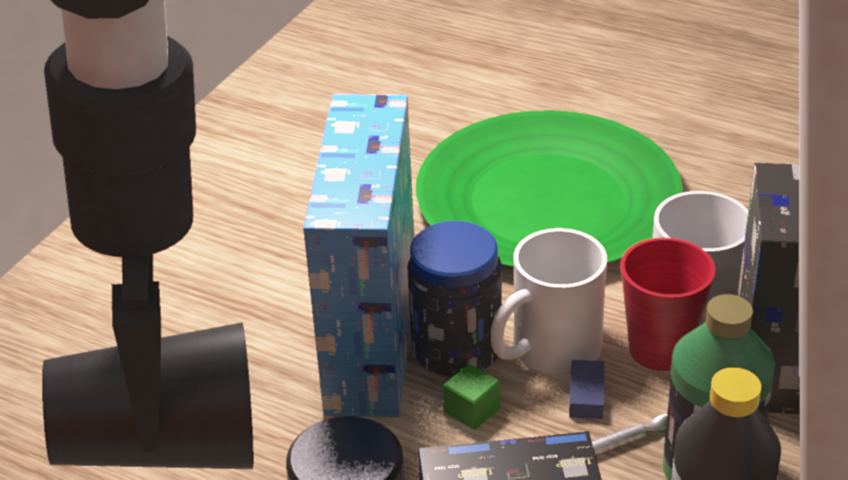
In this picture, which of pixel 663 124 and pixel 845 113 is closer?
pixel 845 113

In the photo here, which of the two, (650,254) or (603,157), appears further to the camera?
(603,157)

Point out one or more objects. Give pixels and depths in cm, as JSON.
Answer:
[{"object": "mug", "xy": [553, 309], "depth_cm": 114.8}, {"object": "box", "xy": [361, 254], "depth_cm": 105.8}]

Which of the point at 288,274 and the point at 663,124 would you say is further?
the point at 663,124

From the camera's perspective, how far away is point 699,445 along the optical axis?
0.940m

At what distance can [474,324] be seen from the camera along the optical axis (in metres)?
1.153

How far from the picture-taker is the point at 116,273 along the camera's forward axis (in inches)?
51.47

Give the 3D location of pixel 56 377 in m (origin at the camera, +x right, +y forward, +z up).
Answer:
(-0.194, 0.792, -0.073)

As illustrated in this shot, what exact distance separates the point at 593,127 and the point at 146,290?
2.606 ft

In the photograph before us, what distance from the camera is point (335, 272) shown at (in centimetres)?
107.0

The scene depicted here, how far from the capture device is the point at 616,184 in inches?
54.19

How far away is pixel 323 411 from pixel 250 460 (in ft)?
1.161

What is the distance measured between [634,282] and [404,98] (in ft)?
0.764

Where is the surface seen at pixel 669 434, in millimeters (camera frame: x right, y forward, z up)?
(176, 1075, -139)

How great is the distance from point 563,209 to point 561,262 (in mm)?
151

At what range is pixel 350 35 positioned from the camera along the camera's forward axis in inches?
63.28

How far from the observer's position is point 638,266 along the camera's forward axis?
118.5cm

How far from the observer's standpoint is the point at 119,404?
0.787 m
